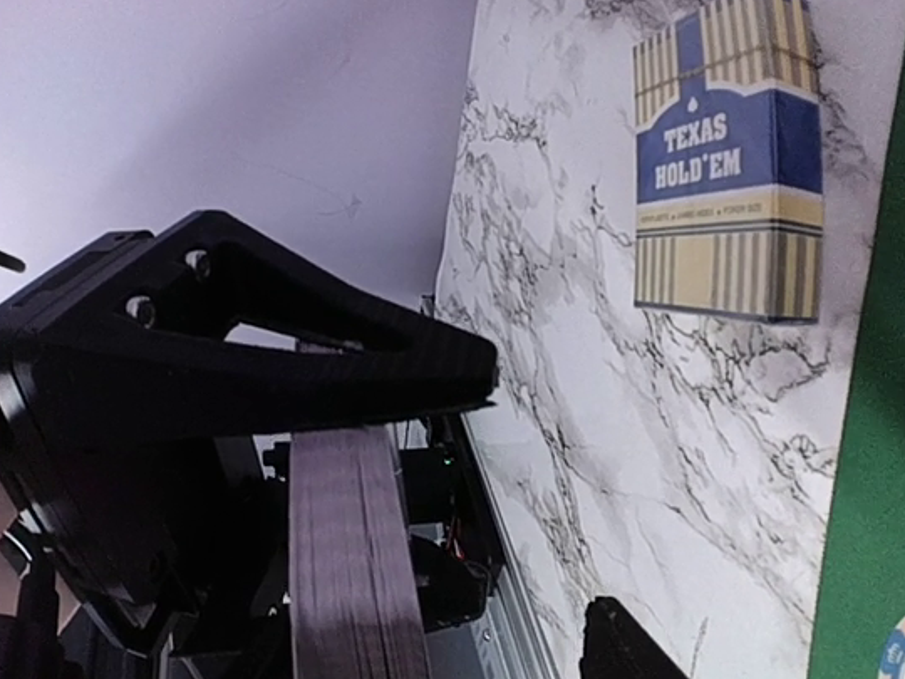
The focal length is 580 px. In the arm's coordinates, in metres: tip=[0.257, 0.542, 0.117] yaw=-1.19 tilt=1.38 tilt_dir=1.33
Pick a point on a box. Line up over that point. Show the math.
Box: pixel (728, 79)
Spot straight below the gripper: (450, 632)
Gap right in the picture ≈ 0.000 m
Gap up in the picture ≈ 0.124 m
Picture right, in the arm's axes = (cos(yaw), sin(yaw)) = (cos(-1.19), sin(-1.19)) = (0.372, -0.928)
Picture up, in the arm's axes = (-sin(yaw), cos(yaw)) = (0.928, 0.372)
Move = gap right · picture right + gap up · picture up = 0.000 · (0.372, -0.928) + 0.124 · (0.928, 0.372) = (0.115, 0.046) m
Goal = tip + move = (0.257, 0.542) + (0.115, 0.046) = (0.372, 0.588) m
Distance to move = √(0.115² + 0.046²) = 0.124 m
Lined up already (within 0.02 m)? 0.124 ≥ 0.02, so no
